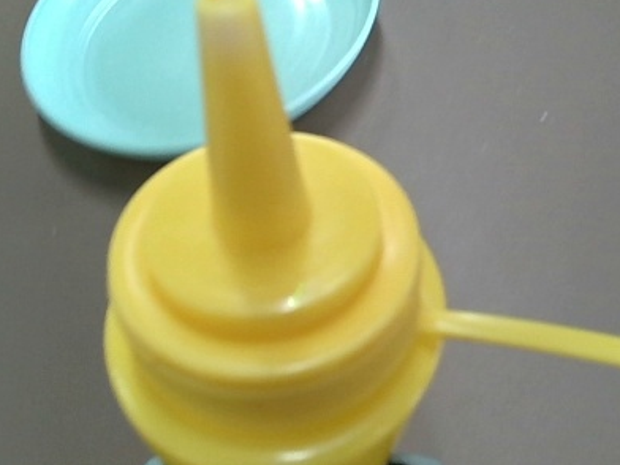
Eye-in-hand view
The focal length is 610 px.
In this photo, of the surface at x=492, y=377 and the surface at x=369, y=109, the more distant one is the surface at x=369, y=109.
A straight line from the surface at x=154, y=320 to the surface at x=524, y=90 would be 26.4 cm long.
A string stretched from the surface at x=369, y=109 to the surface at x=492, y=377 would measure 14.4 cm.
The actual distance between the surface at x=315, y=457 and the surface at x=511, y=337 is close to 17.2 cm.
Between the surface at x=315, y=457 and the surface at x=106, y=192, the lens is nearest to the surface at x=315, y=457.
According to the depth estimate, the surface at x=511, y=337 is 23.4 cm from the camera.
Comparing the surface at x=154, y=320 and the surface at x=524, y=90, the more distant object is the surface at x=524, y=90.
